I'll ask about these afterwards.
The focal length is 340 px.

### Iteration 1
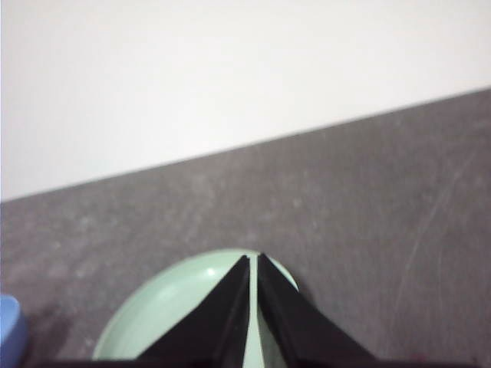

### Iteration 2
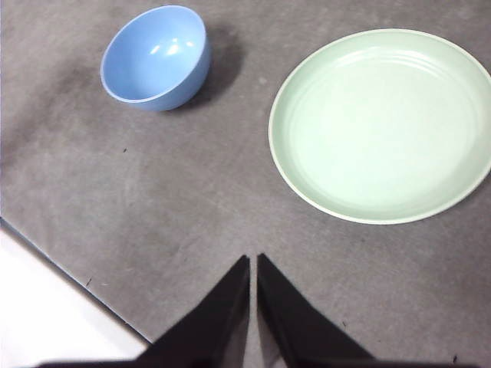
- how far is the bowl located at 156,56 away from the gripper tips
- 39.7 centimetres
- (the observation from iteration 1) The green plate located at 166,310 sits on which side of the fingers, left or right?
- Left
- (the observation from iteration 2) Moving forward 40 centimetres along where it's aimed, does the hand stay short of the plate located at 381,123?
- No
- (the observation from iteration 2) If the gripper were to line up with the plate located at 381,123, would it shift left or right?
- Right
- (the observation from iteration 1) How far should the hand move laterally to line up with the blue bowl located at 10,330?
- 23.9 centimetres left
